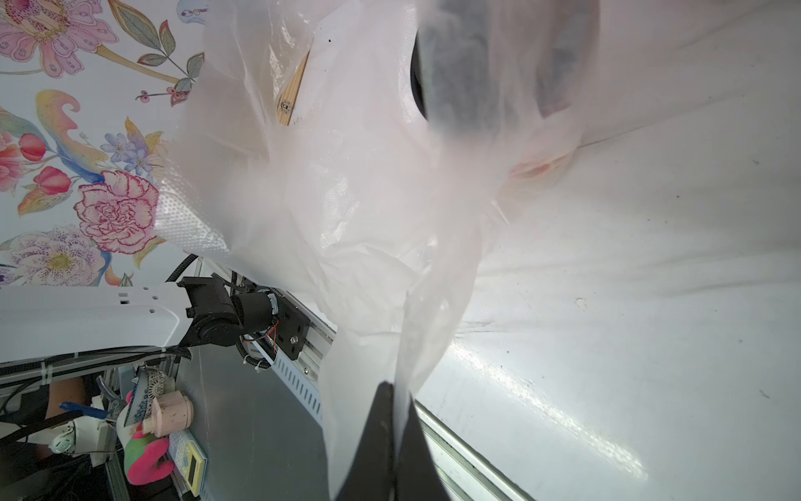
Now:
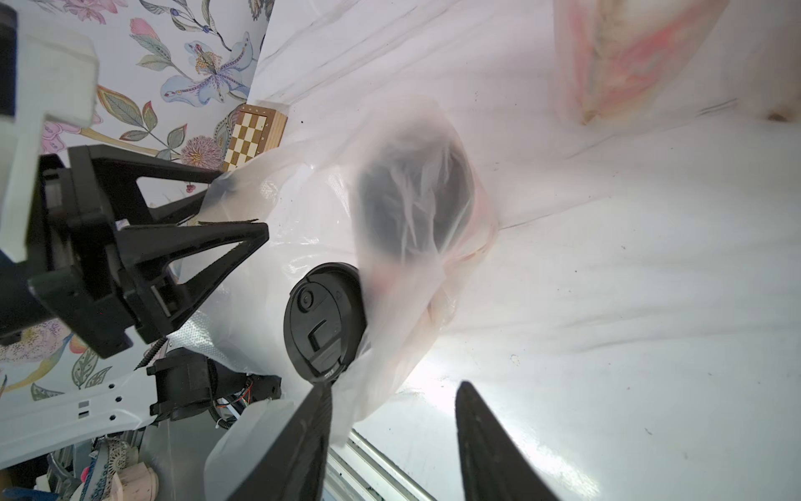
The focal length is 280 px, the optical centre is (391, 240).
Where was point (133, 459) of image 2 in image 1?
[170, 387]
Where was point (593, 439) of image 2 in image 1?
[679, 398]
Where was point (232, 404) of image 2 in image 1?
[257, 341]
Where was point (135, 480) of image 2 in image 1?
[172, 405]
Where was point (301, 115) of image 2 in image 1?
[328, 32]
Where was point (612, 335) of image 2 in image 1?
[723, 276]
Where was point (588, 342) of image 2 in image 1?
[686, 284]
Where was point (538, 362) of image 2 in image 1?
[612, 307]
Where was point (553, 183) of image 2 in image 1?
[655, 83]
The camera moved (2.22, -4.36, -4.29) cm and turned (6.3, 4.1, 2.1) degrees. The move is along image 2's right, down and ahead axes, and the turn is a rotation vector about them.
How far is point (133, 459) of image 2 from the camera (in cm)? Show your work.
Match in image 1: (170, 387)
Lens distortion: small, but non-square pixels can throw off triangulation
Depth by eye ≈ 65.0 cm
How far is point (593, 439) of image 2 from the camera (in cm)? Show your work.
Match in image 1: (679, 398)
Lens distortion: small, but non-square pixels can throw off triangulation
Depth by eye ≈ 25.8 cm
